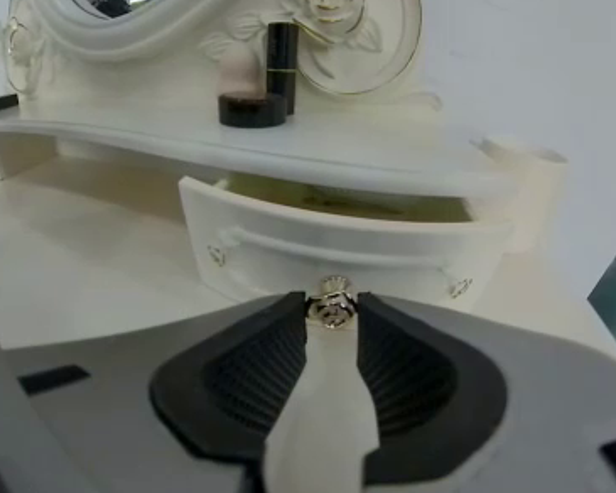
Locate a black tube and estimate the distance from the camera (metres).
(279,65), 0.162m

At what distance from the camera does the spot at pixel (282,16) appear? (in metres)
0.164m.

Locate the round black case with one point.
(248,110)

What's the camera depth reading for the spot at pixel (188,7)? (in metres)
0.159m.

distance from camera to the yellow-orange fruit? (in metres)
Not in frame.

